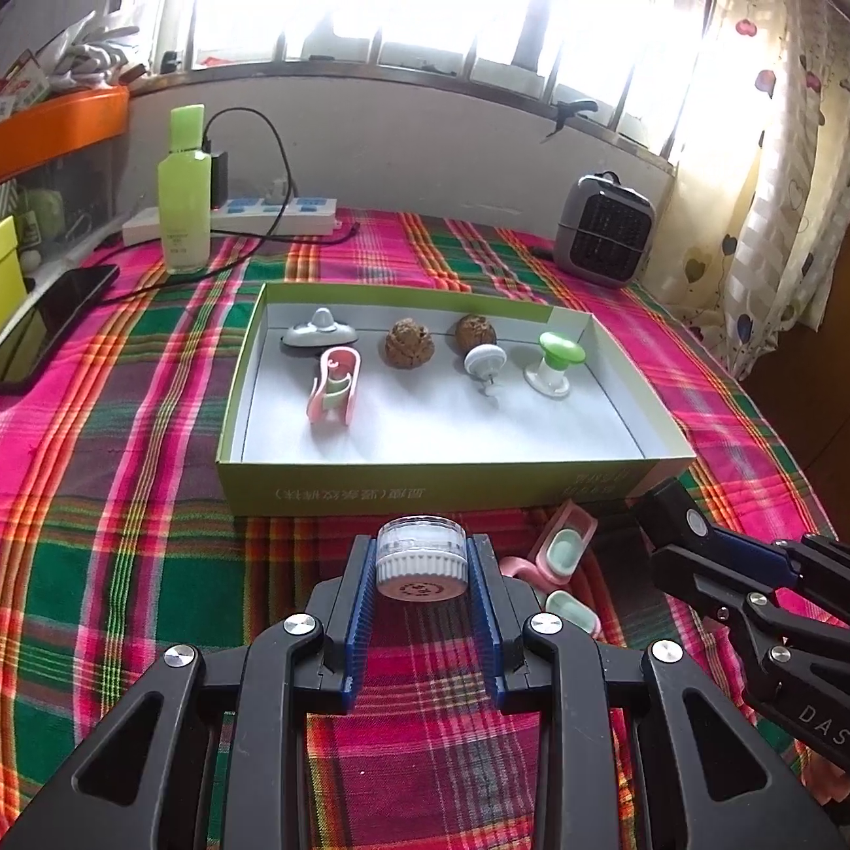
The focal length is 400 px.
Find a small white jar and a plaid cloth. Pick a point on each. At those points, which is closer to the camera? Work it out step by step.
Small white jar: at (421, 566), depth ≈ 10.4 cm
Plaid cloth: at (94, 524), depth ≈ 13.7 cm
Depths: 10.4 < 13.7
Closer: small white jar
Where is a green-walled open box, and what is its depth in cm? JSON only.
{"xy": [454, 488], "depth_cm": 16.4}
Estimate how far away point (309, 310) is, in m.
0.244
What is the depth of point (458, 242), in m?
0.438
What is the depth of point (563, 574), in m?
0.144
